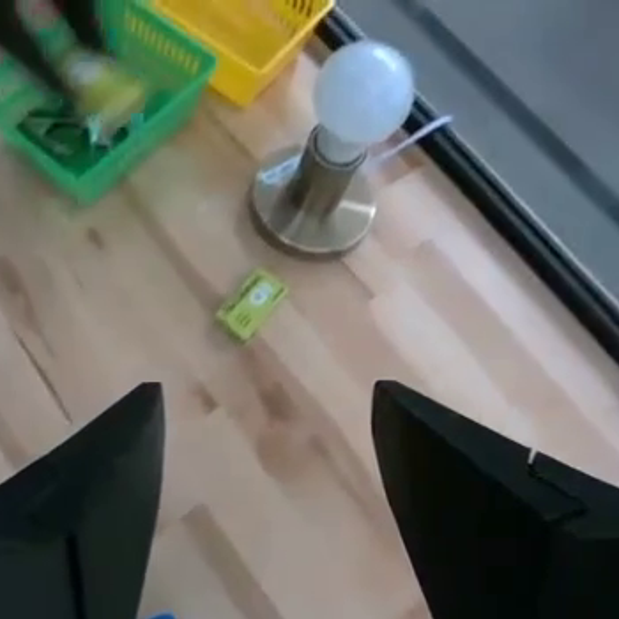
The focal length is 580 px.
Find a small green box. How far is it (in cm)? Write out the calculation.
Pixel: (248, 308)
Edges: (229, 330), (275, 278)
Span in pixels = sqrt((275 - 229)**2 + (330 - 278)**2) = 69 px
Actual span ~ 5.2 cm
Distance = focal length * actual span / span in pixels = 580 * 5.2 / 69 = 43.7 cm
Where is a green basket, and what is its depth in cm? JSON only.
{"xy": [161, 53], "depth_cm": 46.0}
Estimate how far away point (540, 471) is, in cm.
7.0
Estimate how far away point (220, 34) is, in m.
0.517
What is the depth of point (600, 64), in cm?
190.9
